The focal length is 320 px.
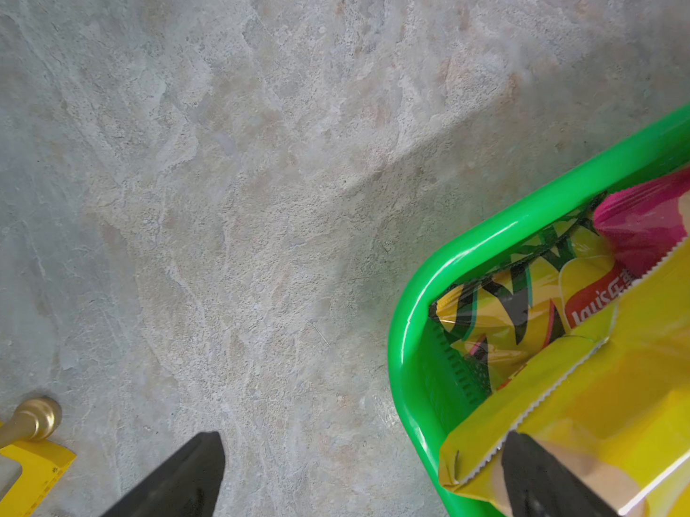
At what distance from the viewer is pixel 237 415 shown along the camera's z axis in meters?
0.26

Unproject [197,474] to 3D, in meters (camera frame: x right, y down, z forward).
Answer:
(-0.037, 0.051, 0.082)

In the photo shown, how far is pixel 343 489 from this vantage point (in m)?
0.26

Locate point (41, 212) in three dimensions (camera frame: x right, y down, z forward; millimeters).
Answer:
(-227, -32, 254)

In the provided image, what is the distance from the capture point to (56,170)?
0.25 m

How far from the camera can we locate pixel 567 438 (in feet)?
0.34

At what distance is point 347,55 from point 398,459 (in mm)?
307

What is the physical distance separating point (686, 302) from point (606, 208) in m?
0.07

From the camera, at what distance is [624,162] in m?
0.15

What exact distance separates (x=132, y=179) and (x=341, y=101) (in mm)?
168

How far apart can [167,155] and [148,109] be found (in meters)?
0.04

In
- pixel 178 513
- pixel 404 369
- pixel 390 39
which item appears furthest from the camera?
pixel 390 39

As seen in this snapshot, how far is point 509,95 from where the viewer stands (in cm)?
24.9

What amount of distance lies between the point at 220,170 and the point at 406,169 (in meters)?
0.14

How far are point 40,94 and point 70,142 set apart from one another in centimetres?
3.8

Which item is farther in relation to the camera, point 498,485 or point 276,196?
point 276,196

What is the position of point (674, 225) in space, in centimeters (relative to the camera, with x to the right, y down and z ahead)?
(15.5, -1.5, 13.8)

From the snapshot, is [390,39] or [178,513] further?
[390,39]

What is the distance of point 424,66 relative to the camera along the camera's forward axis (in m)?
0.25

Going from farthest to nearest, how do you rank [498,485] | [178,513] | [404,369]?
[404,369] > [498,485] > [178,513]

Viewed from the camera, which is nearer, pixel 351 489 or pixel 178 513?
pixel 178 513

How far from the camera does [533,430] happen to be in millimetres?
110

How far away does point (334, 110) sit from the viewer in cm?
25.0
